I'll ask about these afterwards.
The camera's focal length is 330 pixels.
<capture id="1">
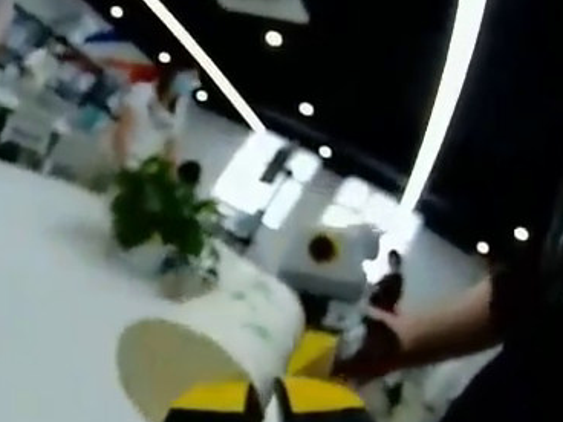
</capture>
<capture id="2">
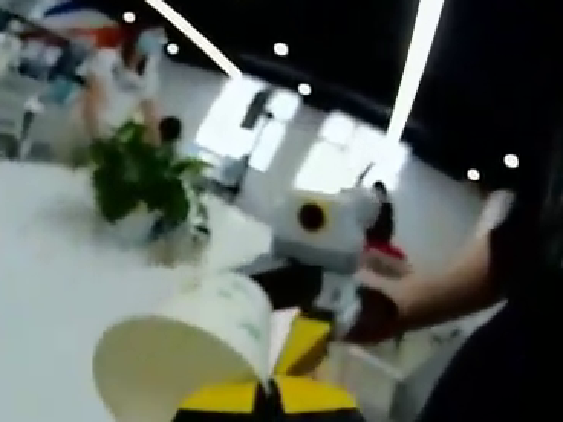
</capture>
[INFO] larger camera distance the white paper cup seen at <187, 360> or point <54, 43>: point <54, 43>
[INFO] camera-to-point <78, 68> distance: 4.21 m
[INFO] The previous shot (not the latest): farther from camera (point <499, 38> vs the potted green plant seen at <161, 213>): point <499, 38>
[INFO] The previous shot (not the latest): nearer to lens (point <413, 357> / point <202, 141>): point <413, 357>
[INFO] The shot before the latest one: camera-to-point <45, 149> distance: 2.30 m
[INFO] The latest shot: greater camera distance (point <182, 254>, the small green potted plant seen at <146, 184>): point <182, 254>
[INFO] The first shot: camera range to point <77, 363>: 0.36 m
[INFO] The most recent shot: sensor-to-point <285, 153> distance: 6.11 m
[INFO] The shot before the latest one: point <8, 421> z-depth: 0.19 m
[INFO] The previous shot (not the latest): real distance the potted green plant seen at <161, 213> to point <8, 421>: 0.60 m
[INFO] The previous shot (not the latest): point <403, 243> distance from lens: 5.65 m
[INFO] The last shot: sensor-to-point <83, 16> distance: 4.13 m
